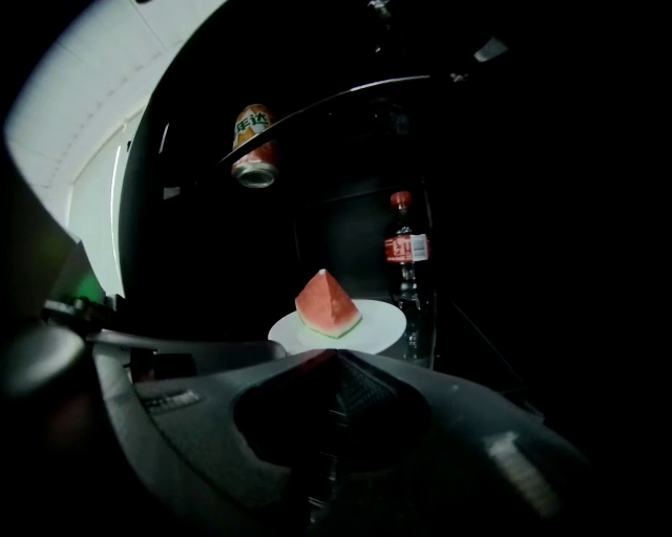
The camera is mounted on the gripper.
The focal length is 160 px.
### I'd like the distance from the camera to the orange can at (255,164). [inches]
5.9

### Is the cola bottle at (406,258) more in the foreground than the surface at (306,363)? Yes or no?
no

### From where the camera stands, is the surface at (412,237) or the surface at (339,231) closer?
surface at (412,237)

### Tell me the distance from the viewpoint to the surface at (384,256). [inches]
11.2

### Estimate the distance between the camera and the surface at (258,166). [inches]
6.0

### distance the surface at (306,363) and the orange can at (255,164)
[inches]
7.9

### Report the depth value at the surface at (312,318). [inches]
6.2

